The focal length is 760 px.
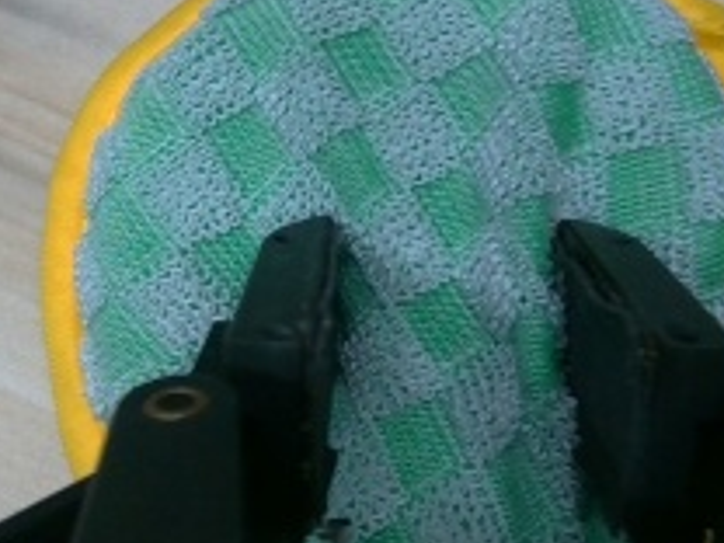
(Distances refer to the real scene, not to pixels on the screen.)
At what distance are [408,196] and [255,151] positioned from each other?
20 millimetres

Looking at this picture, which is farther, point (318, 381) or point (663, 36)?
point (663, 36)

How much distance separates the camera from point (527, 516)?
0.09m

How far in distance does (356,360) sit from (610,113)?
4.5 centimetres

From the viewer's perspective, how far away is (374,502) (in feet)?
0.28

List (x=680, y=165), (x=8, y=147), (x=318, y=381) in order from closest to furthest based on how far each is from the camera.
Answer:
(x=318, y=381) < (x=680, y=165) < (x=8, y=147)

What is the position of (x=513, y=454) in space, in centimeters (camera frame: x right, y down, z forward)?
(1.7, 2.1, 8.6)

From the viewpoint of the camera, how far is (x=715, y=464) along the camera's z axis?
72 mm

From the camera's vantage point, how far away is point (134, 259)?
0.306 ft

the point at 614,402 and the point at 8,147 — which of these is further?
the point at 8,147

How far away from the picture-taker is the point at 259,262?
0.08 meters

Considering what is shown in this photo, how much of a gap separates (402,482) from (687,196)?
50 mm

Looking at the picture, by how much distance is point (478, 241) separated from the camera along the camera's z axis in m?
0.09

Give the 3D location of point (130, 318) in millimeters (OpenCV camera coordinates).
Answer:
(-28, 6, 92)

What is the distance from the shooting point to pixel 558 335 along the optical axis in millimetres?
90

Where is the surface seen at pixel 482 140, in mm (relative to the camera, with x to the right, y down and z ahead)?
(15, -16, 91)

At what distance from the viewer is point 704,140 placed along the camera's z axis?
3.73 inches

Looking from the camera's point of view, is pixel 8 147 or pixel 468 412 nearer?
pixel 468 412

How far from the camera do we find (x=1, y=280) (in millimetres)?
135

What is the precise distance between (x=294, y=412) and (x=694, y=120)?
0.06m

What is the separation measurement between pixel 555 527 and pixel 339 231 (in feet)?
0.14

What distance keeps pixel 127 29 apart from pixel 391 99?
0.231 feet

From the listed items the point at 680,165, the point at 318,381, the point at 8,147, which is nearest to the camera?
the point at 318,381
